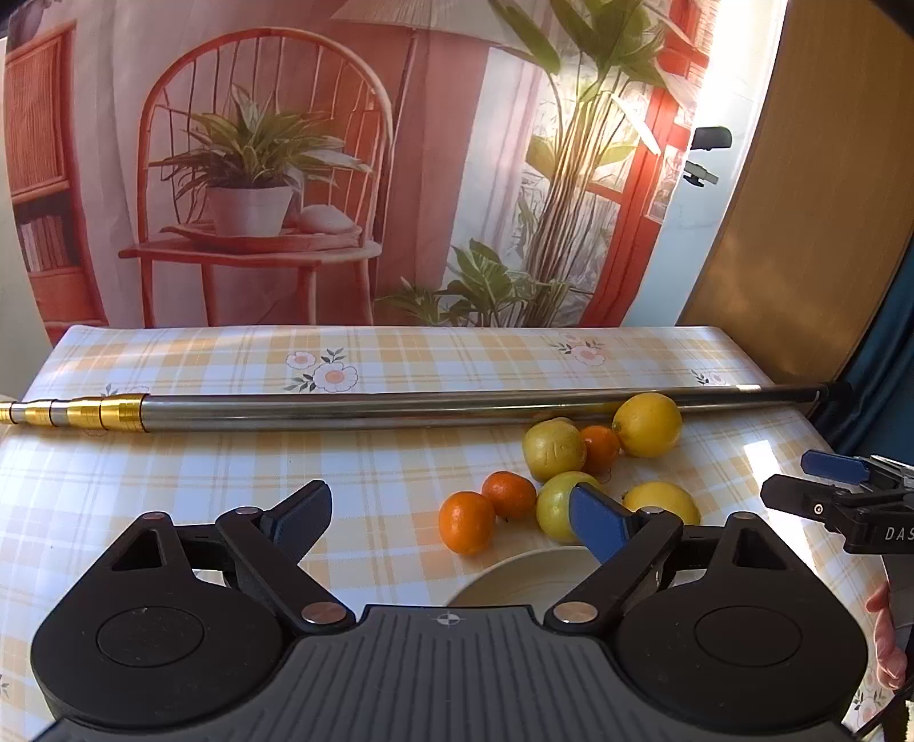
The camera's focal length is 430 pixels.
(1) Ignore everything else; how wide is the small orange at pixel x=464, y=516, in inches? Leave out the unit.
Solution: 1.3
